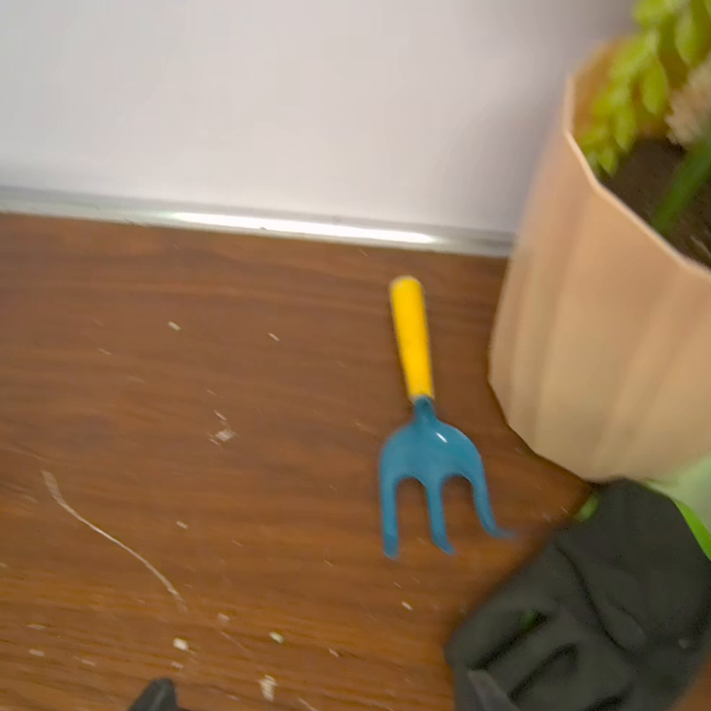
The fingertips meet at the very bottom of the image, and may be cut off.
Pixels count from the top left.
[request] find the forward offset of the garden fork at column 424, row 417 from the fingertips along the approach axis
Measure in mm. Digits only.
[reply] 267
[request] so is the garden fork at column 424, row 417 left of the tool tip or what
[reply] No.
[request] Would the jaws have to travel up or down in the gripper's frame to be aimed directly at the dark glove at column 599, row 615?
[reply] down
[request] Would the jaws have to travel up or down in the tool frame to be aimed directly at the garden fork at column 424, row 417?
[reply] down
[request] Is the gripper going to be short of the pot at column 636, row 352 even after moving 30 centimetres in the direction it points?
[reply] No.
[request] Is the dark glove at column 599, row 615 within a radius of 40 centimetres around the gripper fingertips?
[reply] Yes.
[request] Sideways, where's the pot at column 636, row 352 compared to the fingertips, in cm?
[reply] 16.7 to the right
